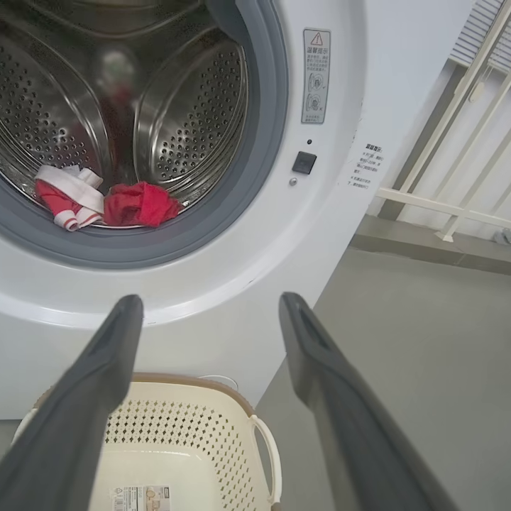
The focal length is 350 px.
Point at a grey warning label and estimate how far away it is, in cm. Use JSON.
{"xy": [314, 75], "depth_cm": 31.8}
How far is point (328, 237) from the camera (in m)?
0.41
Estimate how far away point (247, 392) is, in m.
0.56
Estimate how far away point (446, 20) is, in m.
0.30
